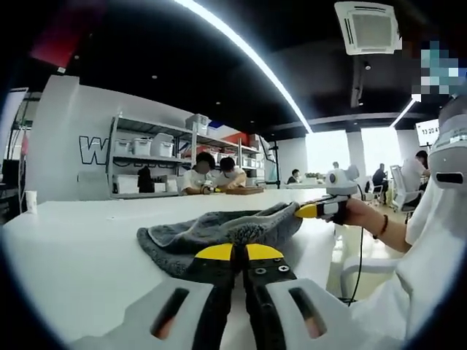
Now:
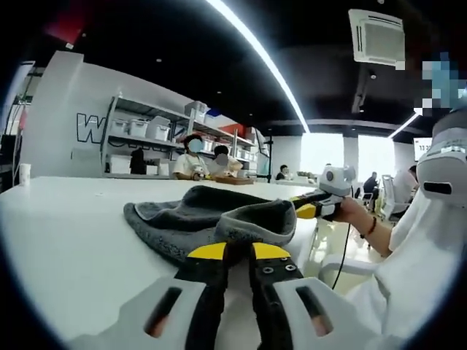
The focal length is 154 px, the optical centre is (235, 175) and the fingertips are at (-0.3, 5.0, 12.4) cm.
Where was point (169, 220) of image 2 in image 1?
[186, 245]
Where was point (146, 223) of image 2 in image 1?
[162, 250]
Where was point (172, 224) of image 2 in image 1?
[190, 248]
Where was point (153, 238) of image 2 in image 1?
[170, 263]
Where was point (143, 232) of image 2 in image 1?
[160, 259]
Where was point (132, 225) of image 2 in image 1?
[148, 252]
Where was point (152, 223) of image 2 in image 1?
[168, 249]
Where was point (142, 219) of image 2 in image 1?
[158, 246]
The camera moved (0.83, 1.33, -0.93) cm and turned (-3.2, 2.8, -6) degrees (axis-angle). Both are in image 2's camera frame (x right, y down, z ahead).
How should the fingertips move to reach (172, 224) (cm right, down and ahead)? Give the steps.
Same point in image 1: (190, 248)
Lens distortion: too large to triangulate
Depth by eye ≈ 22.2 cm
Right of the camera ≈ -10.1 cm
Down from the camera ≈ 7.8 cm
From the fingertips = (right, down, depth) - fingertips = (-10.1, 7.8, 22.2) - (-0.3, 5.0, 12.4) = (-9.8, 2.8, 9.8) cm
If I closed now, would that point be between the fingertips? no
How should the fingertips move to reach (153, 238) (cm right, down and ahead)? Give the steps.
Same point in image 1: (170, 263)
Lens distortion: too large to triangulate
Depth by eye ≈ 17.9 cm
Right of the camera ≈ -11.4 cm
Down from the camera ≈ 8.8 cm
From the fingertips = (right, down, depth) - fingertips = (-11.4, 8.8, 17.9) - (-0.3, 5.0, 12.4) = (-11.1, 3.8, 5.5) cm
If I closed now, would that point be between the fingertips? no
